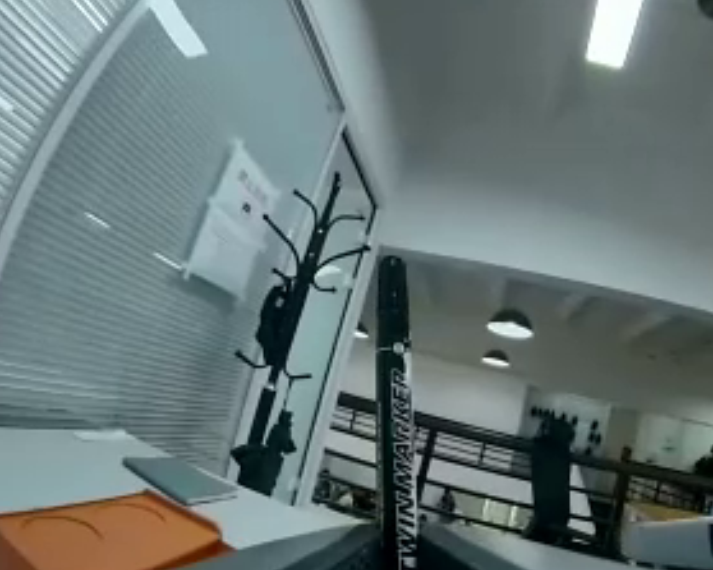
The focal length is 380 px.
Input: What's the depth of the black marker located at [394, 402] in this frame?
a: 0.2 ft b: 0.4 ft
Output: b
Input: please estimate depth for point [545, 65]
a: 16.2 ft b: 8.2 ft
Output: b
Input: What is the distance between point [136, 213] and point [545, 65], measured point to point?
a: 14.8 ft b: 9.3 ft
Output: b
